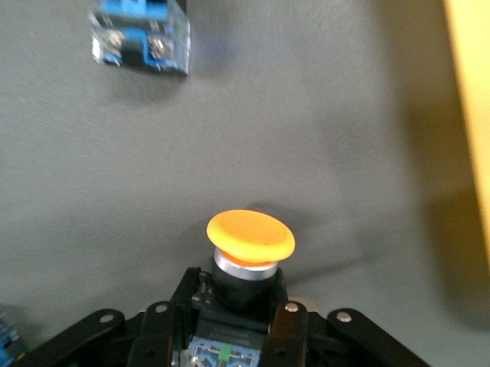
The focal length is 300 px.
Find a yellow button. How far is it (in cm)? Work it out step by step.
Position in the image: (250, 236)
Edges: (207, 226), (294, 247)
Apparent span = sqrt((294 - 207)^2 + (247 - 226)^2) = 89 px
Actual span ≈ 4.1 cm
Distance from the camera = focal length * actual span / apparent span = 300 * 4.1 / 89 = 13.8 cm
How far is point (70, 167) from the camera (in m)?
0.156
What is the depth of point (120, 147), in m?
0.154
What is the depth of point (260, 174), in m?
0.159
